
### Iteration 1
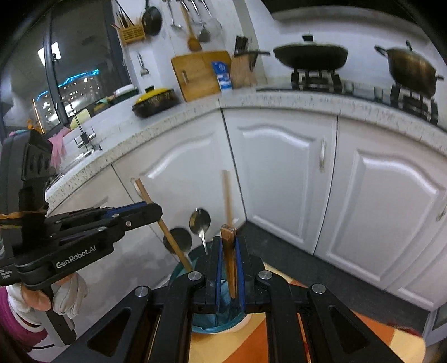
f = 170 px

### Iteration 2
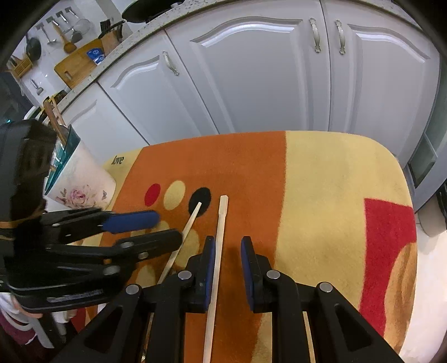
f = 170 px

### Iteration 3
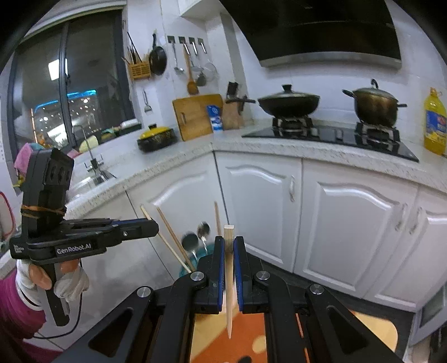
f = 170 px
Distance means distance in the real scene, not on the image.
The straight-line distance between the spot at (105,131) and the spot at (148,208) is 74cm.
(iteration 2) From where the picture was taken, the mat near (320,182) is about 15cm away.
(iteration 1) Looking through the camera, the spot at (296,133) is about 47cm away.
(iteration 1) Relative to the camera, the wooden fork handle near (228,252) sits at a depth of 13cm.
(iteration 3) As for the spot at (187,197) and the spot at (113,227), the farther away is the spot at (187,197).
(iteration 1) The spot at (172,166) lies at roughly 59cm from the camera.
